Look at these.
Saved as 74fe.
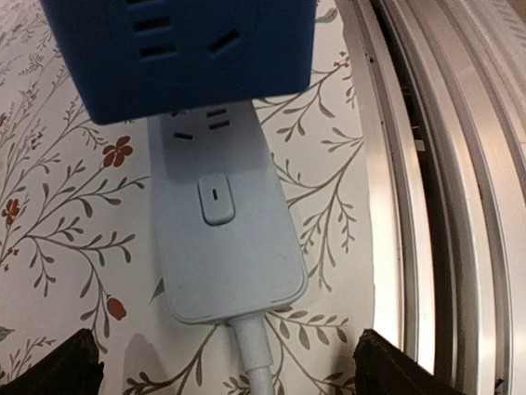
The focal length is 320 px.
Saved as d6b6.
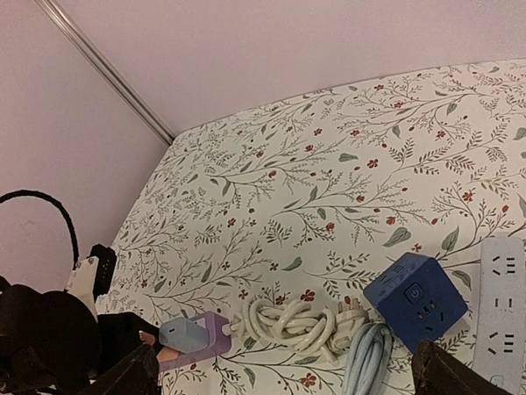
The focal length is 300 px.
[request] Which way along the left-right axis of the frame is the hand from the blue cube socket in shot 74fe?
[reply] right
